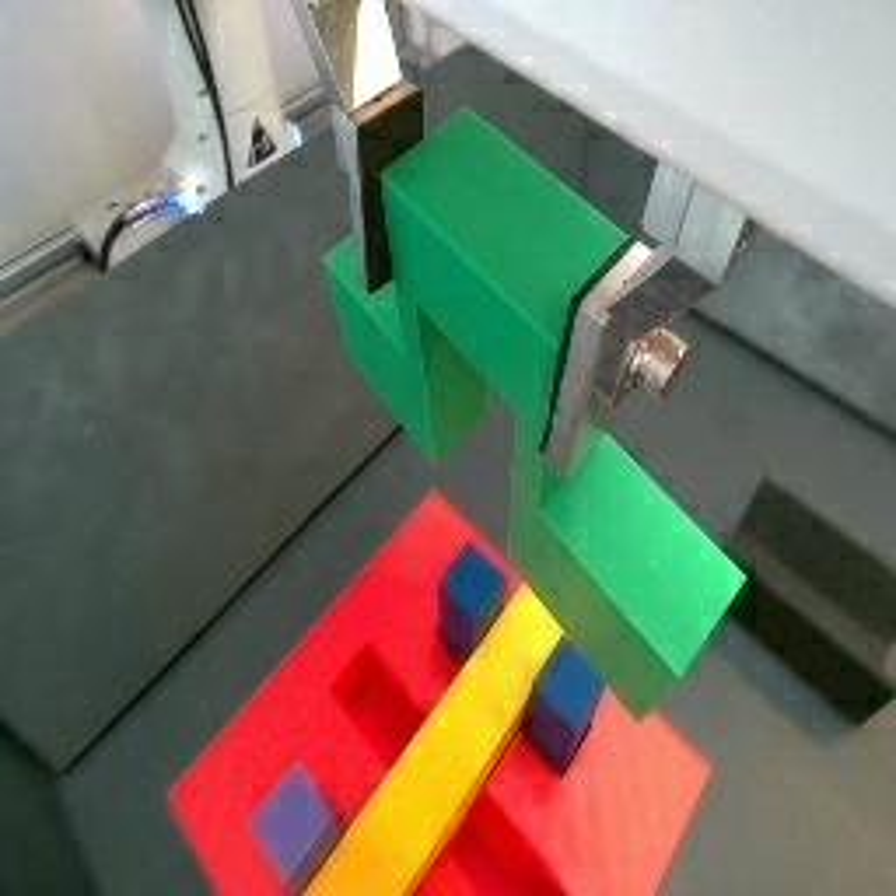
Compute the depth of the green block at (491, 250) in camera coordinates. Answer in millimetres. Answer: About 136 millimetres from the camera.
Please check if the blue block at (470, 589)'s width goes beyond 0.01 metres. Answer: Yep.
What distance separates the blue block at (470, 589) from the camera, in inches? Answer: Depth: 12.7 inches.
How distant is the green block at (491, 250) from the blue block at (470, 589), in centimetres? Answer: roughly 21.0 centimetres
